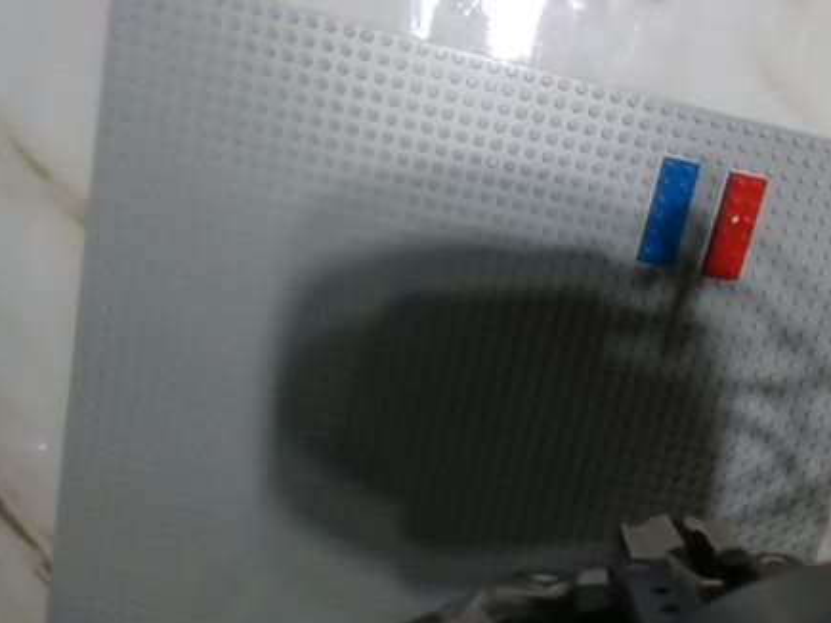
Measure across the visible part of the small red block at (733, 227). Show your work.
Actual span ≈ 4.8 cm
Edges: (719, 277), (749, 176)
Span in pixels = sqrt((749 - 719)^2 + (277 - 176)^2) = 105 px
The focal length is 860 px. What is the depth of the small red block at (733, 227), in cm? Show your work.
Distance = focal length * actual span / span in pixels = 860 * 4.8 / 105 = 39.3 cm
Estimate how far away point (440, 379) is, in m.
0.419
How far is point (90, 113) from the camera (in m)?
0.377
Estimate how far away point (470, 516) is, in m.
0.439
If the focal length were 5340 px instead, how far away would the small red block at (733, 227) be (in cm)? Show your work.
Distance = focal length * actual span / span in pixels = 5340 * 4.8 / 105 = 244.1 cm
